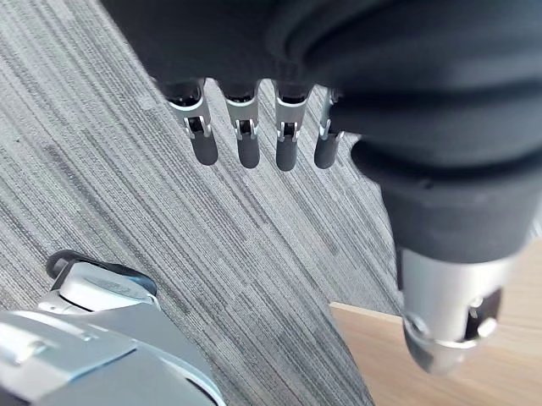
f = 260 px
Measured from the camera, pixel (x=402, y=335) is 20 inches away.
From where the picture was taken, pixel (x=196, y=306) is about 22 inches away.
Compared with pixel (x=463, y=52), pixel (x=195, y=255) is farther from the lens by 22 inches.
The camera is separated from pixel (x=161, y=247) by 22 inches.
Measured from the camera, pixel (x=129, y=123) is 22 inches away.
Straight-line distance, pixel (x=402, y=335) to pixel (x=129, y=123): 28 inches.
